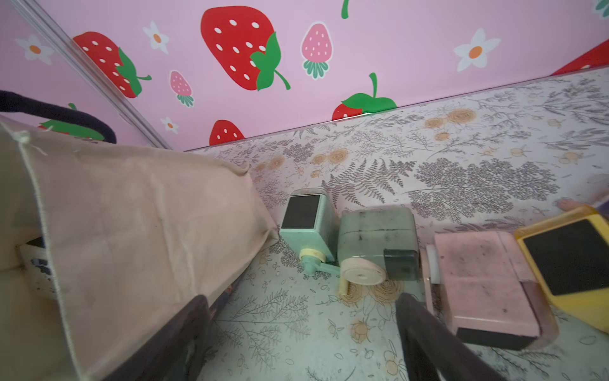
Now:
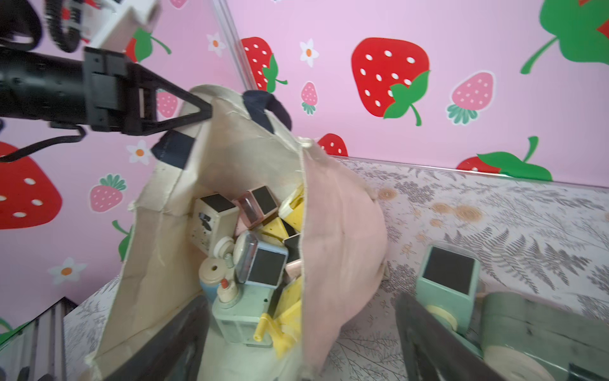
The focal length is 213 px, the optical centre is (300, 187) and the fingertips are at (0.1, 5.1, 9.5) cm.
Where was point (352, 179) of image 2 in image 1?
[191, 159]
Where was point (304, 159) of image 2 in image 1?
[31, 157]
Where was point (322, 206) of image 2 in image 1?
[96, 202]
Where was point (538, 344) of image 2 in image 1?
[365, 244]
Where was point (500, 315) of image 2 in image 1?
[344, 233]
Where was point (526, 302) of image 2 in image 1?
[360, 214]
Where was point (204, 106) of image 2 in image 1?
out of view
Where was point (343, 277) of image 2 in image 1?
[179, 262]
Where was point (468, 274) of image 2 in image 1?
[315, 209]
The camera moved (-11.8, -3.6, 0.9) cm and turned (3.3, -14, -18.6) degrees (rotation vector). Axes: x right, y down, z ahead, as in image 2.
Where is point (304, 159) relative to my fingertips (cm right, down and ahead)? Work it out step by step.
Match in image 1: (31, 157)
Lens distortion: small
Without the rotation = (31, 157) rotated by (-3.3, 14, 18.6) degrees = (153, 116)
Disparity in x = 153 − 304 = -151 px
Pixels from centre = 153 − 300 = -147 px
Depth = (focal length × move right − pixels from centre × move ahead) ÷ disparity = (213 × (-11.8) − (-147) × 0.9) ÷ (-151) = (-2513.4 − (-132.3)) ÷ (-151) = -2381.1 ÷ (-151) = 15.8 cm
Right of the camera ≈ 0.3 cm
Down from the camera ≈ -1.9 cm
Offset = (right, down, depth) − fingertips = (0.3, -1.9, 15.8) − (0.1, 5.1, 9.5) = (0.2, -7.0, 6.3) cm
Between the fingers? no
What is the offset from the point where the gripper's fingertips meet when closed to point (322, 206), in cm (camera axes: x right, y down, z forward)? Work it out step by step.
Match in image 1: (96, 202)
Lens distortion: small
Without the rotation = (96, 202) rotated by (-3.3, 14, 18.6) degrees = (181, 163)
Disparity in x = 181 − 322 = -141 px
Pixels from centre = 181 − 300 = -119 px
Depth = (focal length × move right − pixels from centre × move ahead) ÷ disparity = (213 × (-11.8) − (-119) × 0.9) ÷ (-141) = (-2513.4 − (-107.1)) ÷ (-141) = -2406.3 ÷ (-141) = 17.1 cm
Right of the camera = (x − centre x) × depth ÷ focal length = (322 − 300) × 17.1 ÷ 213 = 1.8 cm
Down from the camera = (y − centre y) × depth ÷ focal length = (206 − 187) × 17.1 ÷ 213 = 1.5 cm
Offset = (right, down, depth) − fingertips = (1.8, 1.5, 17.1) − (0.1, 5.1, 9.5) = (1.7, -3.6, 7.6) cm
Between the fingers? no
